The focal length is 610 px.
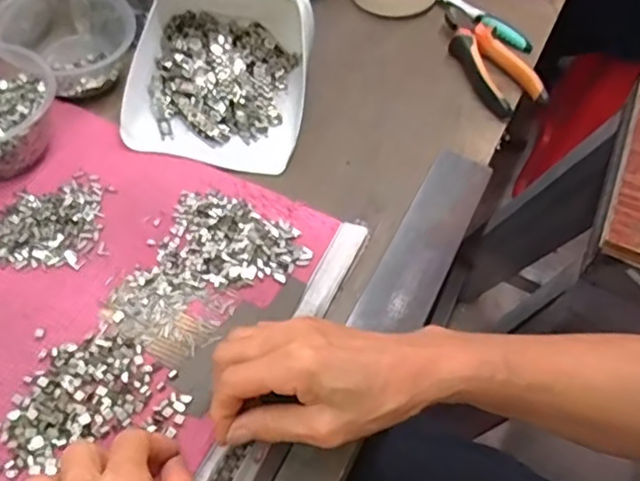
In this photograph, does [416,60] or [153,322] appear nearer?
[153,322]

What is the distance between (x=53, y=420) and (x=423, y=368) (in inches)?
8.84

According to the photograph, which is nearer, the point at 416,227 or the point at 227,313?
the point at 227,313

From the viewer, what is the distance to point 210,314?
42.4cm

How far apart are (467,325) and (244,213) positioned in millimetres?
912

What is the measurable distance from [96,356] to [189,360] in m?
0.060

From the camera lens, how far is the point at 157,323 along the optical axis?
0.416 meters

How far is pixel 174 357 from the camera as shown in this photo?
0.403m

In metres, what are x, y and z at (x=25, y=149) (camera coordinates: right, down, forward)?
(-0.227, -0.070, 0.460)

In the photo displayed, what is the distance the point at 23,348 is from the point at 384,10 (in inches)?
19.34

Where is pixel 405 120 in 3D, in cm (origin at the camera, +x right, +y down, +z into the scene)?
(8.1, -11.4, 57.5)

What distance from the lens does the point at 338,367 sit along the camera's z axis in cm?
32.3

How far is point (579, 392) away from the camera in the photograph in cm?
35.3

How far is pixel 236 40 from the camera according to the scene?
1.846 feet

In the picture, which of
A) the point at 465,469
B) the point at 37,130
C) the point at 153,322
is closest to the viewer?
the point at 153,322

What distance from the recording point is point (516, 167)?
1490 mm

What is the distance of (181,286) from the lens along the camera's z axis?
1.420 feet

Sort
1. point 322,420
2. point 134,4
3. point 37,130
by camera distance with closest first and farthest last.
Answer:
1. point 322,420
2. point 37,130
3. point 134,4

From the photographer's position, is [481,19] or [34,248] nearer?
[34,248]

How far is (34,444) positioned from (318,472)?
0.566 feet

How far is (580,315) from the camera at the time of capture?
63.0 cm

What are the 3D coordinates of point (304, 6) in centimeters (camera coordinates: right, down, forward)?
(-1.4, -20.6, 53.0)

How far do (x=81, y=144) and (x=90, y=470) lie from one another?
0.288 metres
